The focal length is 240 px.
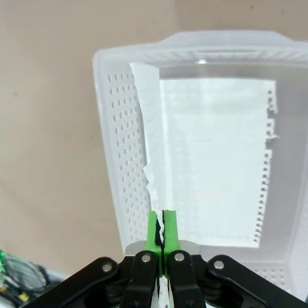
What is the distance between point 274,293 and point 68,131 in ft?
0.944

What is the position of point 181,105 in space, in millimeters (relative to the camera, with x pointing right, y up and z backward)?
(28, 51, -248)

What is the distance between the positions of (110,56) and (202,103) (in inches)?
4.20

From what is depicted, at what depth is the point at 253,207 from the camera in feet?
0.870

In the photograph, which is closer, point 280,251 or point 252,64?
point 252,64

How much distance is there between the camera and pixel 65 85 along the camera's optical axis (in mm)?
281

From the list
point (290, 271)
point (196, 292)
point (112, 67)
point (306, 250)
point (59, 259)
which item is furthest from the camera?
point (59, 259)

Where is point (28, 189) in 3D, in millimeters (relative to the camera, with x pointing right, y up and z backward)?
(-209, -57, -362)

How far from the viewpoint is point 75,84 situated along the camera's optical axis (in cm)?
27.6

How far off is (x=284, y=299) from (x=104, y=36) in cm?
27.8

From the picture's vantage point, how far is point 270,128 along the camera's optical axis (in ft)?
0.758

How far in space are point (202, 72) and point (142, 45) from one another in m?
0.082

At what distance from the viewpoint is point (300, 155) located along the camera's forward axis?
0.755ft

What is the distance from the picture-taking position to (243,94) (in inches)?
8.93

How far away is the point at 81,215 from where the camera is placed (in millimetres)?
345

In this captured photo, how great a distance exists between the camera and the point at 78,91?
0.913ft

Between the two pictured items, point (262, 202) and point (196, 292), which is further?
point (262, 202)
